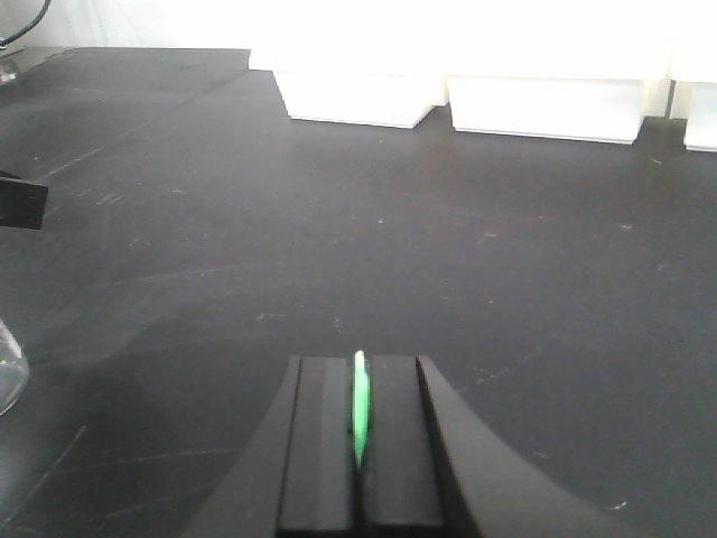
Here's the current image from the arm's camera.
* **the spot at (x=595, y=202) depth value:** 13.1 in
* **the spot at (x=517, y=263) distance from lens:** 11.7 in
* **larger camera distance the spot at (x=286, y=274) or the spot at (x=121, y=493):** the spot at (x=286, y=274)
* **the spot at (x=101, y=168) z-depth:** 19.6 in
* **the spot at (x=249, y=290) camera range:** 12.4 in
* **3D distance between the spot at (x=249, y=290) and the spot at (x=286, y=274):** 0.9 in
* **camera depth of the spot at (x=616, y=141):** 14.9 in
